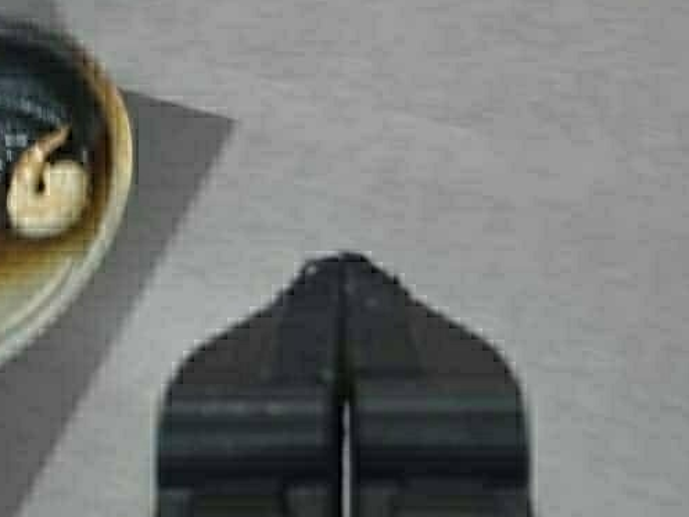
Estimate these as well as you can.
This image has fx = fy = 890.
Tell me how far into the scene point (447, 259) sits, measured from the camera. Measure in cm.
56.8
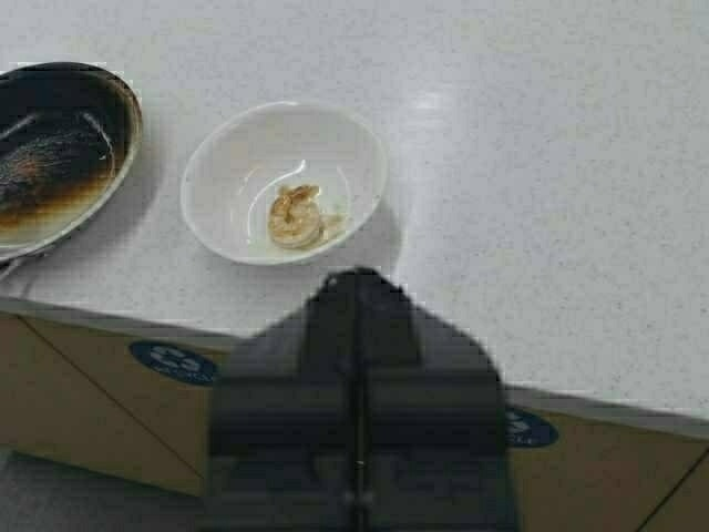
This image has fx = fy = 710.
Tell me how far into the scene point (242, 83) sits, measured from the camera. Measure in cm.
57.9
